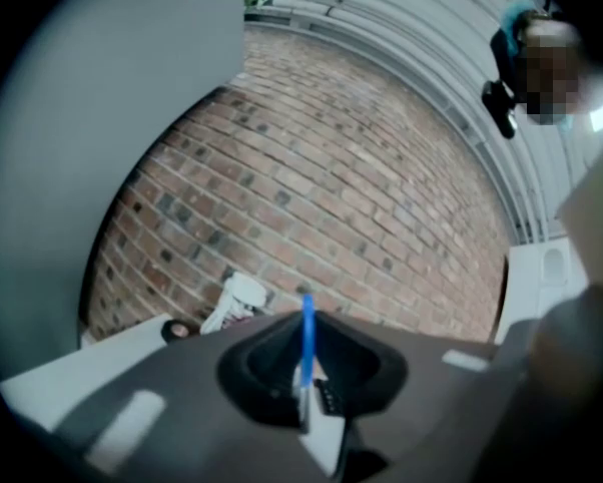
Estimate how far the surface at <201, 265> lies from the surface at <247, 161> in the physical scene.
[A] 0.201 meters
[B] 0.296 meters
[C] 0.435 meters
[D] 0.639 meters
[B]

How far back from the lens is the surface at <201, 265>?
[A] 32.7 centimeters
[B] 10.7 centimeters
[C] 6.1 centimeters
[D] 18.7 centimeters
[A]

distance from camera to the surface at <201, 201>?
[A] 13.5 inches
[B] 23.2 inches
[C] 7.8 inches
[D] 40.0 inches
[A]

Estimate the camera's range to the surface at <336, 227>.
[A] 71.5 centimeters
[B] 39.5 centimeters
[B]

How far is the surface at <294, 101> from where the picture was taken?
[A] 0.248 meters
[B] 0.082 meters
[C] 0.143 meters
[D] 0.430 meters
[D]

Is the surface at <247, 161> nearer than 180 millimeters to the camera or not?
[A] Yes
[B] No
[B]

